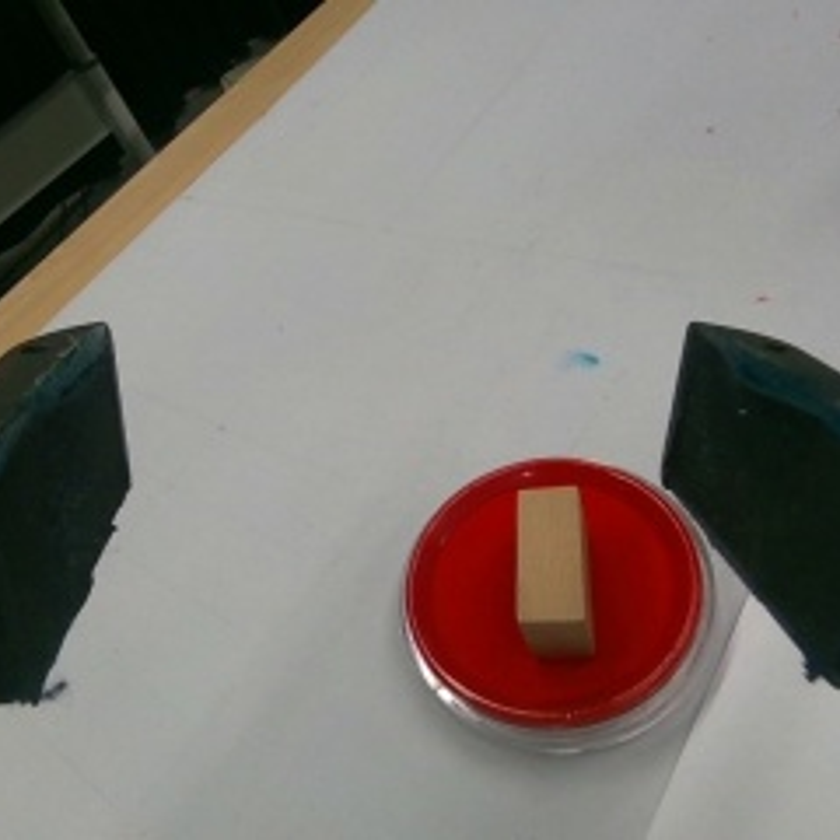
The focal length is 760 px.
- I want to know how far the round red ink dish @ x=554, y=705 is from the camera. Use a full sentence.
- The round red ink dish @ x=554, y=705 sits 17.7 centimeters from the camera.
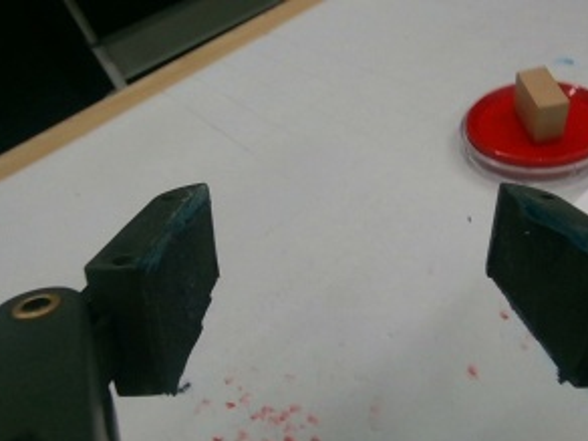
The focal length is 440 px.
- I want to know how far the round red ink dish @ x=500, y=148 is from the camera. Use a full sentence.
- The round red ink dish @ x=500, y=148 sits 23.1 centimeters from the camera.
